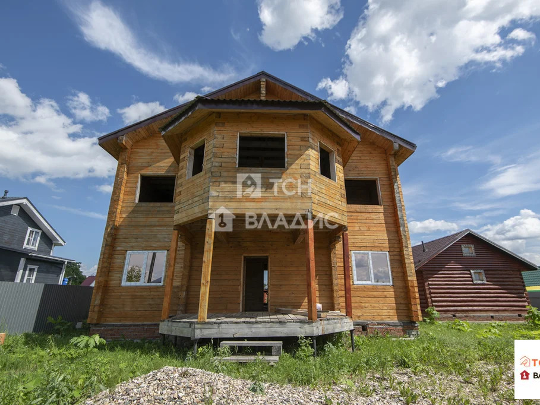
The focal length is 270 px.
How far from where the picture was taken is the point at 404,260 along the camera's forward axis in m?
10.5

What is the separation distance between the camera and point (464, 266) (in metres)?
16.5

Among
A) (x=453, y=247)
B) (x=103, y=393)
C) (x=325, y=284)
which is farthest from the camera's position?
(x=453, y=247)

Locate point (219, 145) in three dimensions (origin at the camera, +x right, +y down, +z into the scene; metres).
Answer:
(-1.64, -1.86, 8.80)

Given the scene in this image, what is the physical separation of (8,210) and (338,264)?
24565mm

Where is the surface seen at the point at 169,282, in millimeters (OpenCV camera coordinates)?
(-3163, 2536, 8543)

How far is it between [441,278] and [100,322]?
17757 mm

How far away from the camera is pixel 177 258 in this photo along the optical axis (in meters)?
10.7

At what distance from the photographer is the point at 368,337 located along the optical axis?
30.8 ft

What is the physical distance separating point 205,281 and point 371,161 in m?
8.96

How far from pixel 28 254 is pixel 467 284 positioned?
2946 cm

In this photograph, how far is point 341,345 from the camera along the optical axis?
8.00 m

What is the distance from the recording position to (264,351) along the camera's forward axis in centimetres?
742

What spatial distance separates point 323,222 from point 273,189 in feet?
8.05

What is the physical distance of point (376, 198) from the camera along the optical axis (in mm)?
12152

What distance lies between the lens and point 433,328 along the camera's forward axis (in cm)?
1166

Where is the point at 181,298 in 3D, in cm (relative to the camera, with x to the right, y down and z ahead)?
(-329, 357, 1009)

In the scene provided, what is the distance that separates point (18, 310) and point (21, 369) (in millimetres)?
6526

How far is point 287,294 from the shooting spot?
10.2 metres

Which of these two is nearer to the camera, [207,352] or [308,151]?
[207,352]

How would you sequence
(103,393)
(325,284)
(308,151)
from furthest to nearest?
(325,284), (308,151), (103,393)

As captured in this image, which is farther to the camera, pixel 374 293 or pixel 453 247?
pixel 453 247

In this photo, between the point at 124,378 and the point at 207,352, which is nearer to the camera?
the point at 124,378
